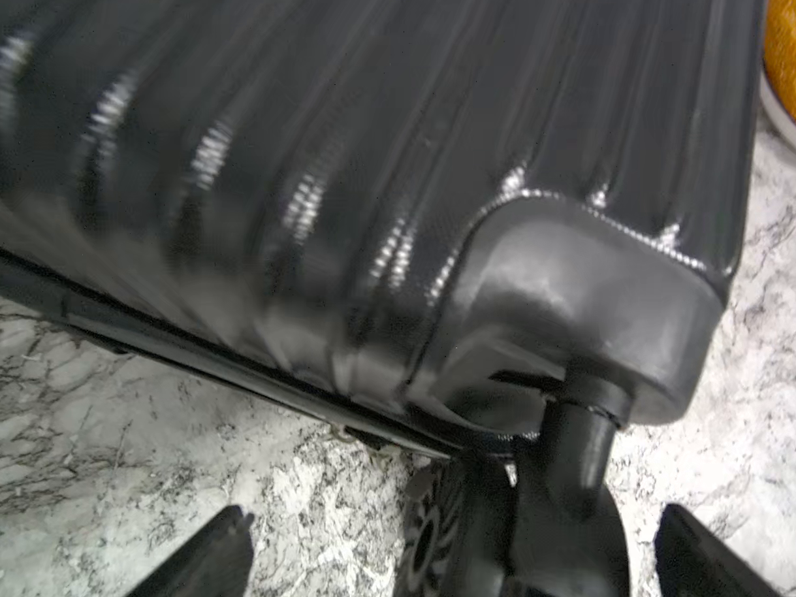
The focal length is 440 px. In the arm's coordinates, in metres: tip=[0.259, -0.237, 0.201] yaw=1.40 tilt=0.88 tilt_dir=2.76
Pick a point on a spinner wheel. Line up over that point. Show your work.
Spinner wheel: pixel (442, 562)
Going straight down, the gripper lands at: (440, 523)
Gap right in the picture ~ 0.000 m
Gap up in the picture ~ -0.007 m
Picture right, in the arm's axes = (cos(yaw), sin(yaw)) = (cos(1.40), sin(1.40)) = (0.170, 0.985)
Picture up, in the arm's axes = (-sin(yaw), cos(yaw)) = (-0.985, 0.170)
Move = gap right * picture right + gap up * picture up = 0.000 * (0.170, 0.985) + (-0.007) * (-0.985, 0.170) = (0.007, -0.001) m
Target = tip + move = (0.259, -0.237) + (0.007, -0.001) = (0.266, -0.238) m
Distance to move = sqrt(0.007**2 + (-0.001)**2) = 0.007 m
Already lined up (within 0.02 m)? 0.007 < 0.02, so yes
